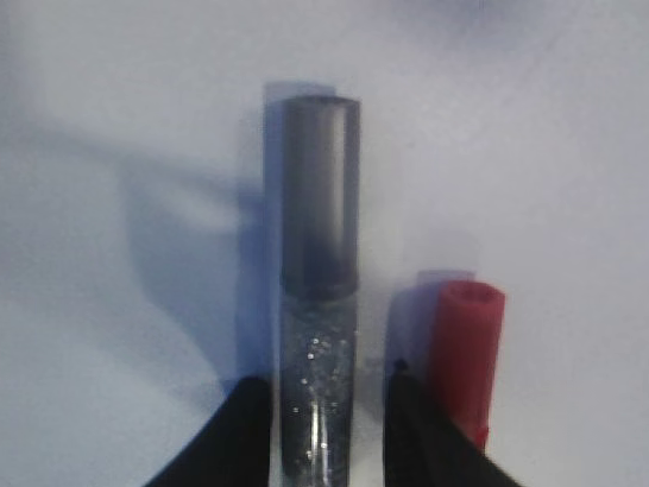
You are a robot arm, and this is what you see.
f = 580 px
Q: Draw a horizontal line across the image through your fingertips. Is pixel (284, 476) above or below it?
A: below
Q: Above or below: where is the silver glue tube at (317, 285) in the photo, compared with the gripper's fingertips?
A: above
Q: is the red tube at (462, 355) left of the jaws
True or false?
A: false
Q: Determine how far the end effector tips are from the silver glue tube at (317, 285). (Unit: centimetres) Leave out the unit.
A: 3.7
